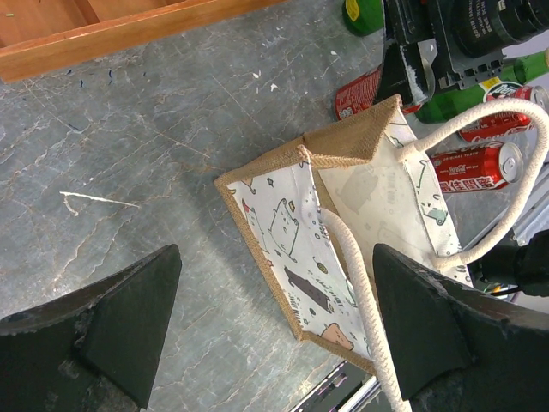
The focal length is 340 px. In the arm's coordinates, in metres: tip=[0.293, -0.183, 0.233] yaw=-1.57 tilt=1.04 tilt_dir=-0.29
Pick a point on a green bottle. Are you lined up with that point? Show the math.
Green bottle: pixel (519, 70)
Spot straight below the gripper: (182, 242)
Error right in the image ≈ 0.366 m
Error up in the image ≈ 0.203 m
Image right, in the arm's axes = (cos(yaw), sin(yaw)) = (cos(-1.57), sin(-1.57)) = (0.001, -1.000)
Image up, in the arm's axes = (-sin(yaw), cos(yaw)) = (1.000, 0.001)
Move = error right × image right + error up × image up = 0.366 × (0.001, -1.000) + 0.203 × (1.000, 0.001) = (0.203, -0.366) m
Target = tip + move = (0.293, -0.183) + (0.203, -0.366) = (0.496, -0.549) m
Distance to move = √(0.203² + (-0.366)²) = 0.419 m
Lined up (within 0.02 m)? 0.419 ≥ 0.02, so no
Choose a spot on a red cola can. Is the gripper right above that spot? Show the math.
Red cola can: pixel (491, 165)
Spot straight below the gripper: (182, 242)
Error right in the image ≈ 0.363 m
Error up in the image ≈ 0.095 m
Image right, in the arm's axes = (cos(yaw), sin(yaw)) = (cos(-1.57), sin(-1.57)) = (0.001, -1.000)
Image up, in the arm's axes = (-sin(yaw), cos(yaw)) = (1.000, 0.001)
Move = error right × image right + error up × image up = 0.363 × (0.001, -1.000) + 0.095 × (1.000, 0.001) = (0.095, -0.363) m
Target = tip + move = (0.293, -0.183) + (0.095, -0.363) = (0.388, -0.546) m
Distance to move = √(0.095² + (-0.363)²) = 0.375 m
Lined up (within 0.02 m)? 0.375 ≥ 0.02, so no
